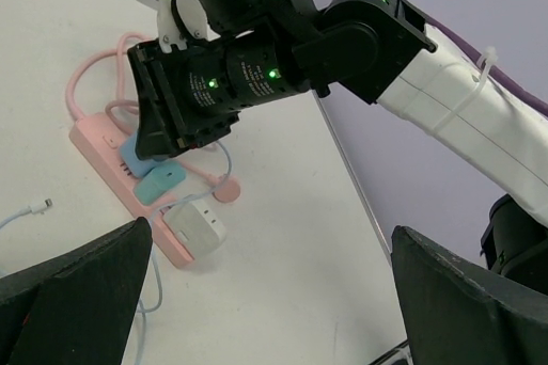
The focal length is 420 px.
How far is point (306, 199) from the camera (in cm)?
73.6
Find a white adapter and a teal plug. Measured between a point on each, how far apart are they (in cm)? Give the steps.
White adapter: at (197, 227), depth ≈ 45.2 cm
Teal plug: at (166, 175), depth ≈ 45.3 cm
Gap across the image ≈ 6.6 cm
Depth gap = 45.3 - 45.2 = 0.1 cm
Straight-line distance = √(gap across the image² + depth gap²) = √(6.6² + 0.1²) = 6.6 cm
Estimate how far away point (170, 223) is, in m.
0.467
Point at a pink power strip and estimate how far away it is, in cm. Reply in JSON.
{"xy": [97, 138], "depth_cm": 46.5}
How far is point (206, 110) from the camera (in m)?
0.359
